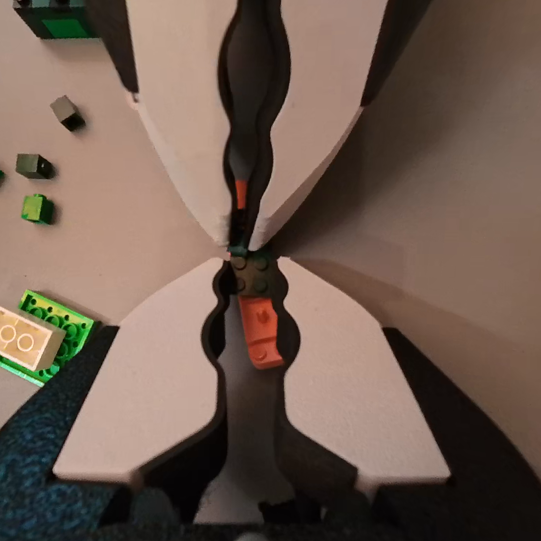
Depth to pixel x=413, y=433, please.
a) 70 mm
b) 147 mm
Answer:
a)
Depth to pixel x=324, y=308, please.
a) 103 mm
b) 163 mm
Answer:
a)
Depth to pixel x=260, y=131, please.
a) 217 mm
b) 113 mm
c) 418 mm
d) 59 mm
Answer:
b)
